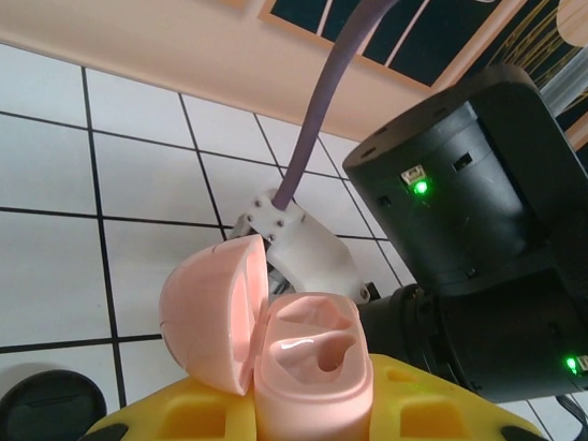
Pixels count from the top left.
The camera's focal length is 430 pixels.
Of pixel (13,123) and the pale pink charging case at (310,377), the one in front from the camera's view is the pale pink charging case at (310,377).
Relative to the camera, pixel (338,354) sits at a depth of 3.1 inches.
Looking through the camera, pixel (570,420) is about 17.8 inches away.
Pixel (547,353) is at a depth of 5.8 inches.
The range from the camera to pixel (78,197) is 12.6 inches.
Checking pixel (40,438) against pixel (215,181), the one with less depth is pixel (40,438).
Straight-line distance, the pale pink charging case at (310,377) to pixel (215,181): 14.1 inches.
